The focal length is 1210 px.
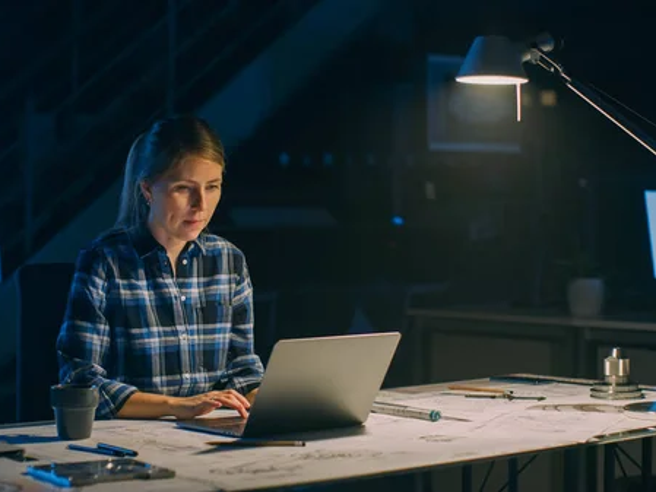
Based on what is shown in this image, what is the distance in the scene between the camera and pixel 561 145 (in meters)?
6.33

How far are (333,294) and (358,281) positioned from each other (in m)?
0.97

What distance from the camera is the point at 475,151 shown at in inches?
286

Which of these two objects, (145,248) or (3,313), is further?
(3,313)

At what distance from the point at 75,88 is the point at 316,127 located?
69.8 inches

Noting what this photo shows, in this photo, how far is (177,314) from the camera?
2556 millimetres

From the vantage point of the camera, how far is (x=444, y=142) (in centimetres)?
713

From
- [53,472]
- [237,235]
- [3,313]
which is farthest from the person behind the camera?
[237,235]

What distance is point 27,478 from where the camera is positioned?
5.63 ft

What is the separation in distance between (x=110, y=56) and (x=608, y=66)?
2582 millimetres

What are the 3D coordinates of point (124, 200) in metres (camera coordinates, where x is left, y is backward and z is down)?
(0.43, -2.61, -0.10)

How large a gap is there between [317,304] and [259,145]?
4.40 feet

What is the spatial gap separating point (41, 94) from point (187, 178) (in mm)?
3930

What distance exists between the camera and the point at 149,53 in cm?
619

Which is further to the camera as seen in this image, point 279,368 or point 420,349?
point 420,349

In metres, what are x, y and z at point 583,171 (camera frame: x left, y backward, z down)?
(-1.29, -6.11, -0.38)

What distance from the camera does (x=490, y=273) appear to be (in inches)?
285

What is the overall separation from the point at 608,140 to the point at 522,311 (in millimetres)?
1741

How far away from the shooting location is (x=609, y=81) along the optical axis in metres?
6.19

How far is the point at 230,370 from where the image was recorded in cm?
264

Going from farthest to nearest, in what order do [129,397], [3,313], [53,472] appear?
1. [3,313]
2. [129,397]
3. [53,472]

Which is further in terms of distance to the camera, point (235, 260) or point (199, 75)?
point (199, 75)

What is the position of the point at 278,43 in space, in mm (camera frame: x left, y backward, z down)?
(241, -5913, -988)
